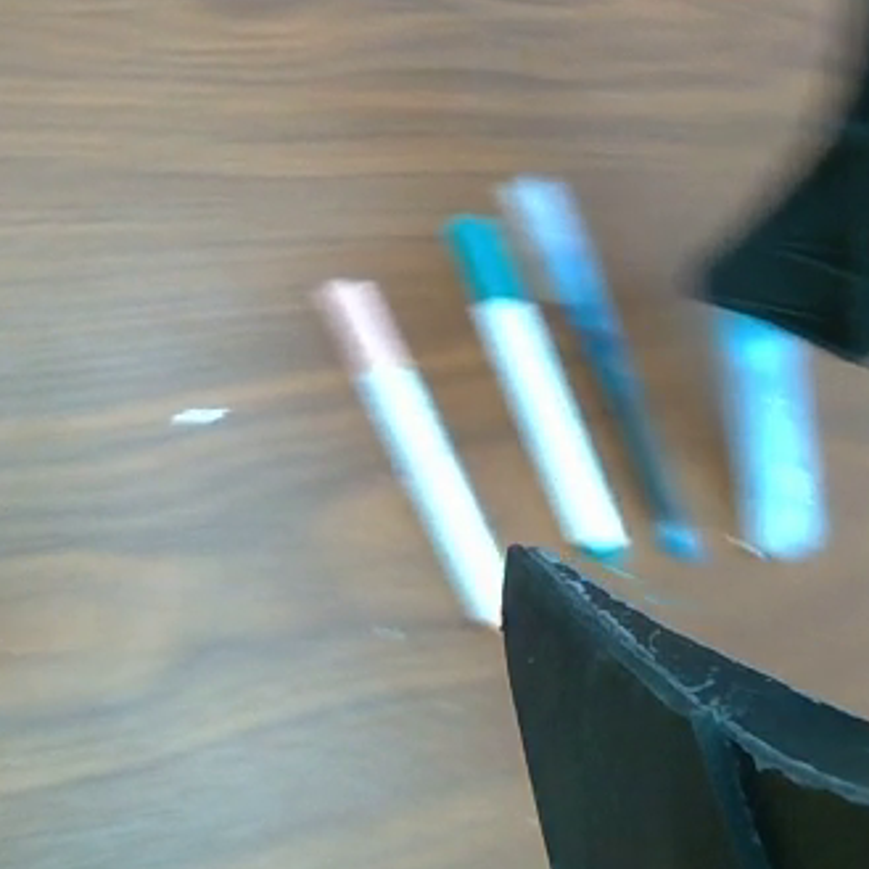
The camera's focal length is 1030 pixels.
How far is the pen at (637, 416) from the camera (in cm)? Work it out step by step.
Real size ≈ 14.8 cm
Edge pixels: (527, 178), (701, 554)
Size in pixels = √((701 - 527)² + (554 - 178)²) = 414 px
Distance from the camera = focal length × real size / size in pixels = 1030 × 14.8 / 414 = 36.8 cm
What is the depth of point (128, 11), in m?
0.32
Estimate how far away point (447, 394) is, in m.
0.34
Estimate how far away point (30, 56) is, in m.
0.30
